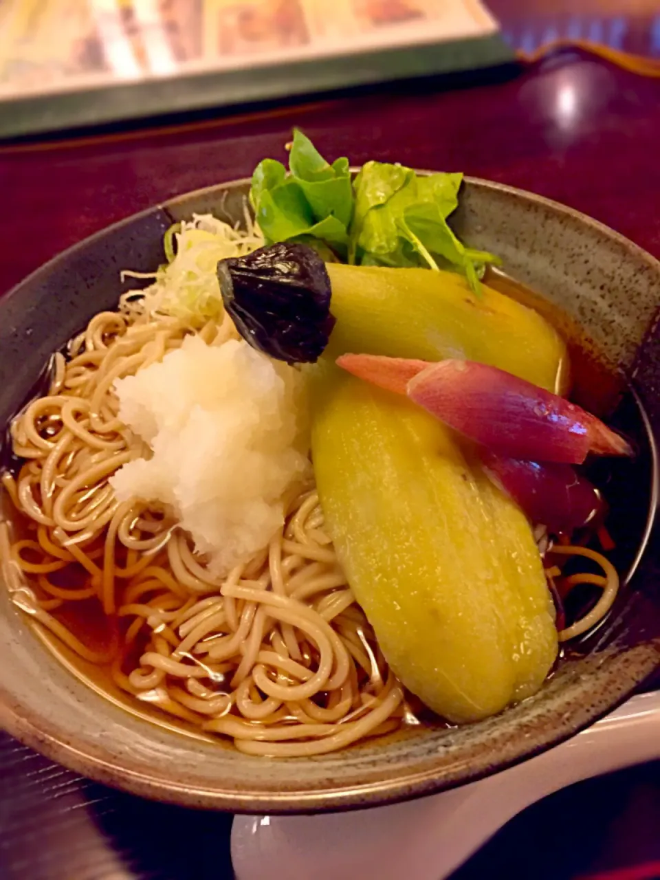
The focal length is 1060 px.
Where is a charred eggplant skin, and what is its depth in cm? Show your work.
Location: (280, 300)
Edge pixels: (247, 254), (319, 357)
Apparent size = √((319 - 247)² + (357 - 254)²) = 126 px
Physical size ≈ 3.2 cm
Depth = focal length · physical size / apparent size = 1060 · 3.2 / 126 = 26.9 cm
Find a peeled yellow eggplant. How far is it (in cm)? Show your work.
Location: (432, 551)
Edge pixels: (330, 364), (509, 702)
Apparent size = √((509 - 330)² + (702 - 364)²) = 382 px
Physical size ≈ 9.6 cm
Depth = focal length · physical size / apparent size = 1060 · 9.6 / 382 = 26.6 cm
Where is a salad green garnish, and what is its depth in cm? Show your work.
Location: (363, 212)
Edge pixels: (251, 182), (498, 260)
Apparent size = √((498 - 251)² + (260 - 182)²) = 259 px
Physical size ≈ 8.4 cm
Depth = focal length · physical size / apparent size = 1060 · 8.4 / 259 = 34.4 cm
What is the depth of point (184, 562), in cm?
30.6
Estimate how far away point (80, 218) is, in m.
0.457
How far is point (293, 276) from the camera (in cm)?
27.1
